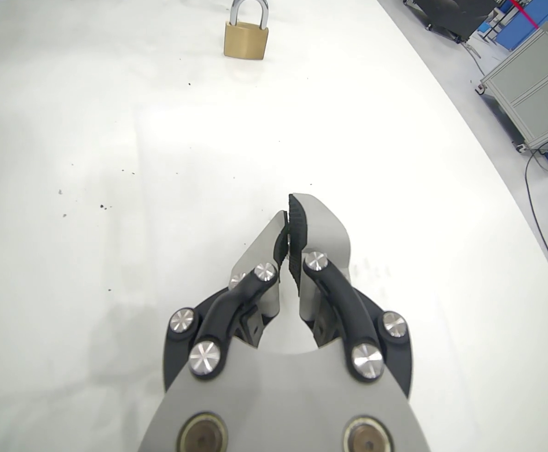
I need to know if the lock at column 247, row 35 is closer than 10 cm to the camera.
nope
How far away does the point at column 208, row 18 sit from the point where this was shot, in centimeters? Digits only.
24.7
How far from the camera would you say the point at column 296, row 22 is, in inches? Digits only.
11.6
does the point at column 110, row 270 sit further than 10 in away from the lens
nope
